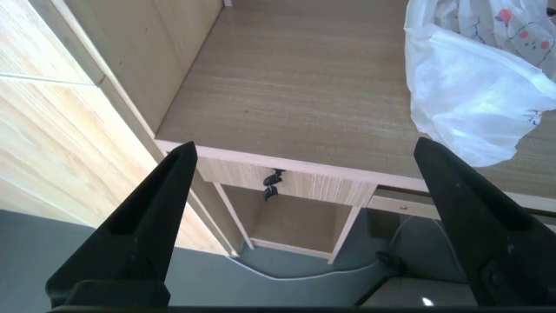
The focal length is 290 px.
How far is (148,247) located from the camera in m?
0.084

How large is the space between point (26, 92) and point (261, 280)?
85.4cm

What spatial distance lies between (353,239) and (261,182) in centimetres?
67.6

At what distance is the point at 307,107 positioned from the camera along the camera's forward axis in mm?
422

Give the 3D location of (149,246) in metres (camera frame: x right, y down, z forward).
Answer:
(-0.039, 0.026, 0.085)

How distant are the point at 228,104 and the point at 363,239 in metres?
0.806

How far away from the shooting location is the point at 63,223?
1110 millimetres

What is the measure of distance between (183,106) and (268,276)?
2.457ft

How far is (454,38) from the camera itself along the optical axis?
319mm

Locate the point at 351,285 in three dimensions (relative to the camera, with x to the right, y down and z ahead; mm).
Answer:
(247, 424, 962)

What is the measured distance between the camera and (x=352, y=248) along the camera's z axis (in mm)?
1019

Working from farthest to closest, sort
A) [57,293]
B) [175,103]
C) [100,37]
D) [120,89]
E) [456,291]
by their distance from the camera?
1. [456,291]
2. [175,103]
3. [120,89]
4. [100,37]
5. [57,293]

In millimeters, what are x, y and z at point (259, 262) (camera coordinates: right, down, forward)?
(-69, 363, 1014)

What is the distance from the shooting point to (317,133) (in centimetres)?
39.7

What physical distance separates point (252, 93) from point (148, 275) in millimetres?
382

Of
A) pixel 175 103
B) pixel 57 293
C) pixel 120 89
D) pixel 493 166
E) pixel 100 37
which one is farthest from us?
pixel 175 103

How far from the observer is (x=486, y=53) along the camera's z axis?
0.986 feet

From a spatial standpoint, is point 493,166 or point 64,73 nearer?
point 64,73

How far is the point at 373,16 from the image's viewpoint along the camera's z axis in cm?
53.6

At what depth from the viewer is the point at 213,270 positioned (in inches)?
39.61

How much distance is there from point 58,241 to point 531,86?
1.402 meters

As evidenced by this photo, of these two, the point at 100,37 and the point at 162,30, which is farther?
the point at 162,30

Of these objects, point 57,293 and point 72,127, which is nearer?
point 57,293
